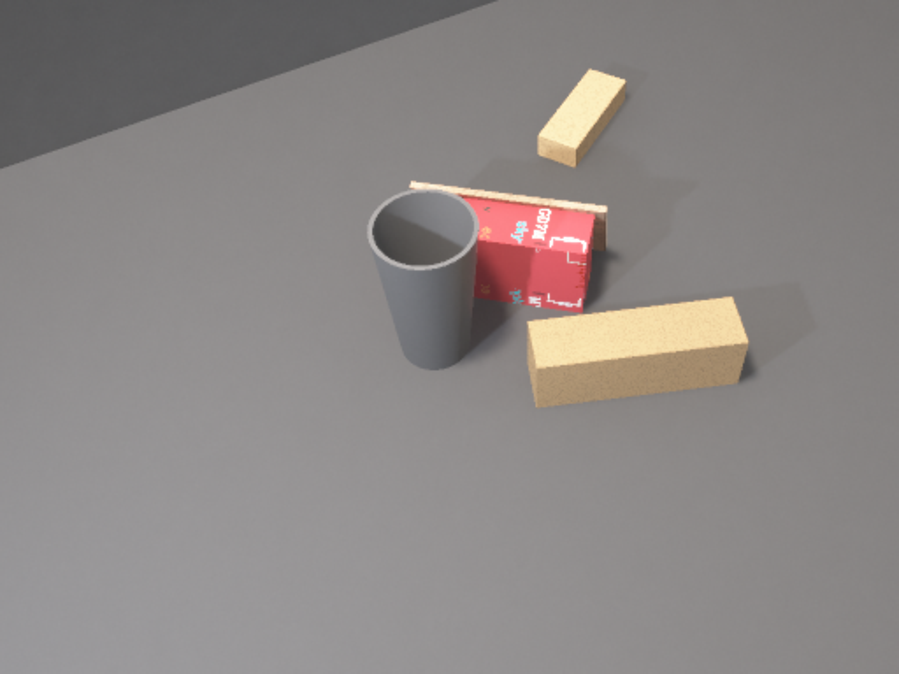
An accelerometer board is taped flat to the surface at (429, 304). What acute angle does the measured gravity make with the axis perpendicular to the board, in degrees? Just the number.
85
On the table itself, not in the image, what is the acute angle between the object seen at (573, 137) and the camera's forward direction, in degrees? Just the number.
35
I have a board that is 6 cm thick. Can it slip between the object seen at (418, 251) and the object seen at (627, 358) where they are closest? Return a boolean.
False
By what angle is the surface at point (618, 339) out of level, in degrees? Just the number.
0
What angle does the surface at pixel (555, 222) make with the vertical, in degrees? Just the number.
90
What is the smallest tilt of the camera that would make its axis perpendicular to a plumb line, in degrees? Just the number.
52
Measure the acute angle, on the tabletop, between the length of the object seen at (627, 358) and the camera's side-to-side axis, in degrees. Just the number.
6
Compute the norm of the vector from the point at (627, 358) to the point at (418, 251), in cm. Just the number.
15
